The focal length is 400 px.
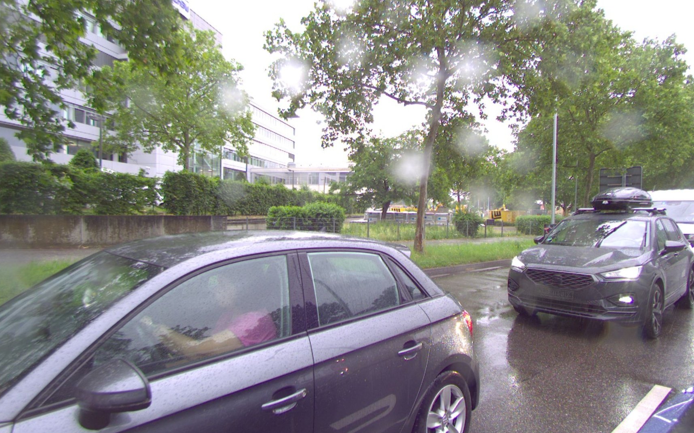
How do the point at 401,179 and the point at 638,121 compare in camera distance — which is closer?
the point at 638,121

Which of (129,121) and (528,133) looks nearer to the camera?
(528,133)

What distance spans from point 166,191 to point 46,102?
965 cm

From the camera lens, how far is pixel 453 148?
1547 centimetres

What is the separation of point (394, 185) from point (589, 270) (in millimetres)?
27264

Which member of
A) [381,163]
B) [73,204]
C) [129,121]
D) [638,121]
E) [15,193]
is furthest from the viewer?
[381,163]

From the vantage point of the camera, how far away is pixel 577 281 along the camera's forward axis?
532 centimetres

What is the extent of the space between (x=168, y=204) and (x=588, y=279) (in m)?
16.2

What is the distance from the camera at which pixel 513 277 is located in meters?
6.00

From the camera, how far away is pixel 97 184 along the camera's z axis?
1543 cm

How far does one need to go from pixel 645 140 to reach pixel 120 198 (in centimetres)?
2681

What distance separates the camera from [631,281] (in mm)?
4939

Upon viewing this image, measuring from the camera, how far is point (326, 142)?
47.8 feet

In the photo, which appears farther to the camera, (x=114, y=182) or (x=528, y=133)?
(x=528, y=133)

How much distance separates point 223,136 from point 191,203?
1185 centimetres

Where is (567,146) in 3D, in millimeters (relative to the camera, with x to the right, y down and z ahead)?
(12470, -3819, 22728)

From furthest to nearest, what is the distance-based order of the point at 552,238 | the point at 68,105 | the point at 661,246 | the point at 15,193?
1. the point at 15,193
2. the point at 68,105
3. the point at 552,238
4. the point at 661,246

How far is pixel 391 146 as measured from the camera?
3322 centimetres

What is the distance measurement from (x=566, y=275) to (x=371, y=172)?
2877 cm

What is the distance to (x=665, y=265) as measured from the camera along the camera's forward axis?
5.46 meters

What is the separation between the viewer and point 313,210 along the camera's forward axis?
21960 mm

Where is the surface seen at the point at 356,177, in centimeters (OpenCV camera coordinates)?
(85, -329, 3544)

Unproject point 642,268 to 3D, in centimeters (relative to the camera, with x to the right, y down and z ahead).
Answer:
(376, 64, 512)
